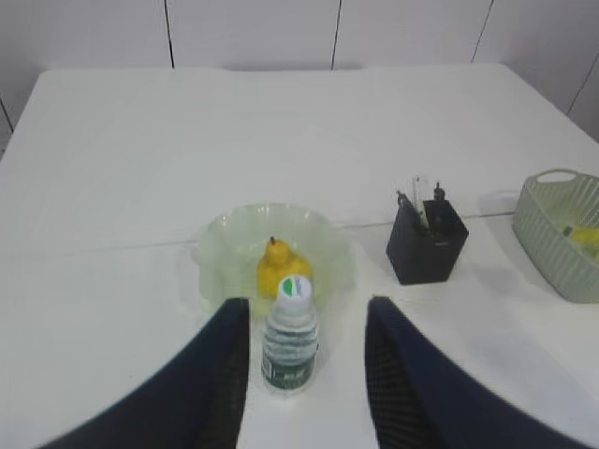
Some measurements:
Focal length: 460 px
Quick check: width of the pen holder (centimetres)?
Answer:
Best guess: 10.0 cm.
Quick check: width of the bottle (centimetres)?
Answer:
Best guess: 5.4 cm.
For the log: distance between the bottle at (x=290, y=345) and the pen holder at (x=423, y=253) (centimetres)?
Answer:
Around 25.2 cm, point to point.
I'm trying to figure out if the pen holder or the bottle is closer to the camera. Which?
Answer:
The bottle is the nearer one.
